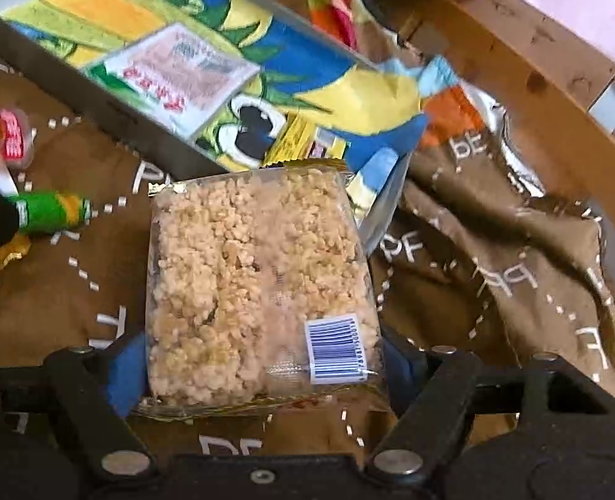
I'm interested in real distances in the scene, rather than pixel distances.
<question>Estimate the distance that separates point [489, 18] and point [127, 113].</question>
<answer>54.7 centimetres</answer>
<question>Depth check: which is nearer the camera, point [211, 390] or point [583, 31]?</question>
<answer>Point [211, 390]</answer>
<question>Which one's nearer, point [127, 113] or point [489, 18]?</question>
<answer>Point [127, 113]</answer>
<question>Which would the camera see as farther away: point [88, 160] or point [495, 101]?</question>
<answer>Point [495, 101]</answer>
